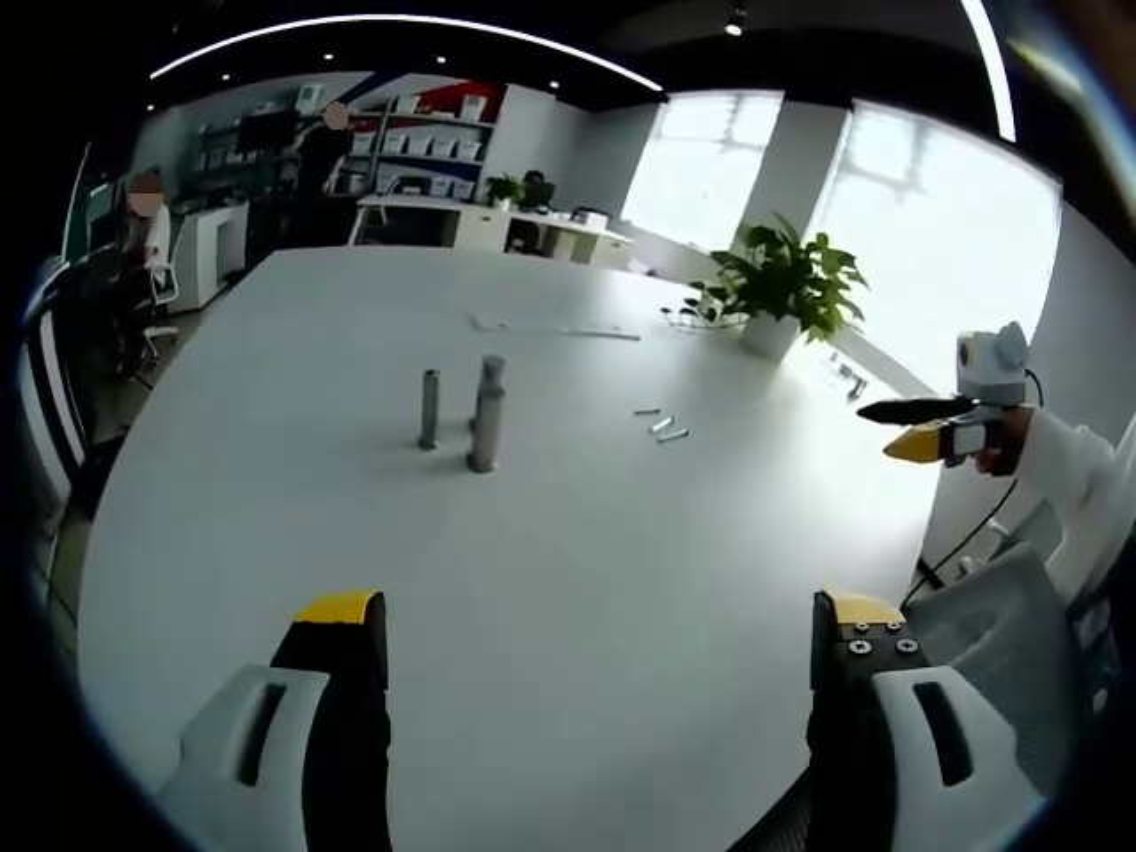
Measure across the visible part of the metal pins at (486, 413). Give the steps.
Physical span ≈ 9.2 cm
Endpoints: (479, 472), (495, 355)
Apparent span = √((495 − 479)² + (472 − 355)²) = 118 px
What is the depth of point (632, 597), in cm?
22.5
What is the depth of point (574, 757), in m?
0.132
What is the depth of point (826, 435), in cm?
57.0
